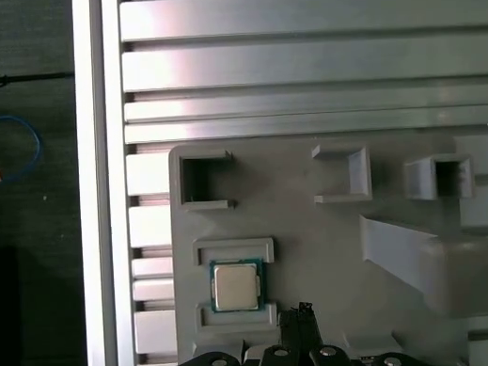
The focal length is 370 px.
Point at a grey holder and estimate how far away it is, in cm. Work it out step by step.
Position in the image: (451, 181)
Opposite edges: (405, 179), (473, 174)
Apparent size = √((473 − 405)² + (179 − 174)²) = 68 px
Physical size ≈ 4.6 cm
Distance from the camera = focal length × physical size ÷ apparent size = 370 × 4.6 ÷ 68 = 25.0 cm
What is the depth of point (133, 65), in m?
0.29
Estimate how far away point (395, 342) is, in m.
0.26
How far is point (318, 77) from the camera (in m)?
0.29
